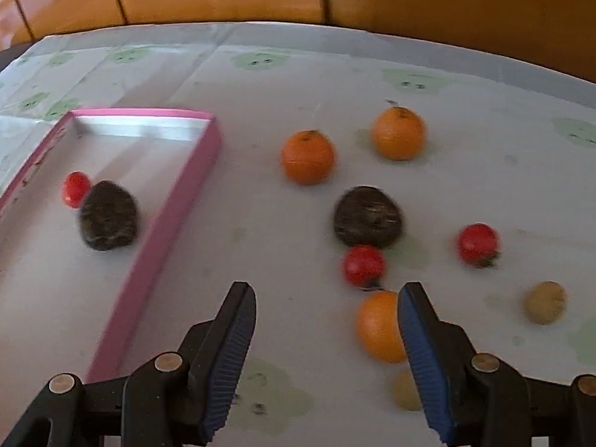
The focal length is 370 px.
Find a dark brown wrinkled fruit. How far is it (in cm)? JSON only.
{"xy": [365, 215], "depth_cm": 23.2}
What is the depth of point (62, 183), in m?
0.29
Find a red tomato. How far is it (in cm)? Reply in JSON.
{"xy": [362, 261], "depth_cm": 21.3}
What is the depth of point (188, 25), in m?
0.48
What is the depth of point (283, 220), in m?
0.26
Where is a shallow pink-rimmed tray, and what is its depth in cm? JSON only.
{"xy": [56, 305], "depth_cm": 21.0}
